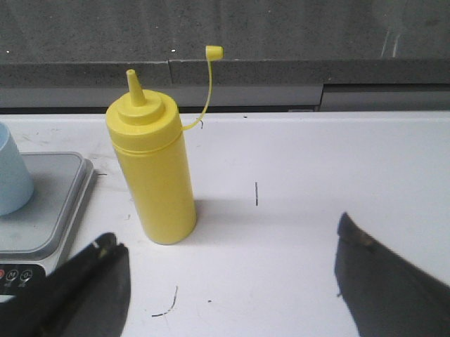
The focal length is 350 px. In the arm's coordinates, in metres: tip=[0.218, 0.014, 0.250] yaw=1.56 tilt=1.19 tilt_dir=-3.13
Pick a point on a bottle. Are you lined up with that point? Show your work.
Bottle: at (153, 169)
Where the gripper would land if lowered vertically: below the picture
Error right in the picture ≈ -0.072 m
Error up in the picture ≈ 0.151 m
Picture right, in the arm's axes = (cos(yaw), sin(yaw)) = (cos(1.56), sin(1.56)) = (0.011, 1.000)
Picture up, in the arm's axes = (-sin(yaw), cos(yaw)) = (-1.000, 0.011)
Move = error right × picture right + error up × picture up = -0.072 × (0.011, 1.000) + 0.151 × (-1.000, 0.011) = (-0.152, -0.070) m
New position = tip + move = (0.218, 0.014) + (-0.152, -0.070) = (0.066, -0.056) m
Length of the move = √((-0.152)² + (-0.070)²) = 0.167 m
Lined up (within 0.02 m)? 0.167 ≥ 0.02, so no
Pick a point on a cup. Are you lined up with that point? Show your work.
Cup: at (13, 172)
Where the gripper would land if lowered vertically: below the picture
Error right in the picture ≈ -0.227 m
Error up in the picture ≈ 0.190 m
Picture right, in the arm's axes = (cos(yaw), sin(yaw)) = (cos(1.56), sin(1.56)) = (0.011, 1.000)
Picture up, in the arm's axes = (-sin(yaw), cos(yaw)) = (-1.000, 0.011)
Move = error right × picture right + error up × picture up = -0.227 × (0.011, 1.000) + 0.190 × (-1.000, 0.011) = (-0.192, -0.225) m
New position = tip + move = (0.218, 0.014) + (-0.192, -0.225) = (0.026, -0.211) m
Length of the move = √((-0.192)² + (-0.225)²) = 0.296 m
Lined up (within 0.02 m)? 0.296 ≥ 0.02, so no
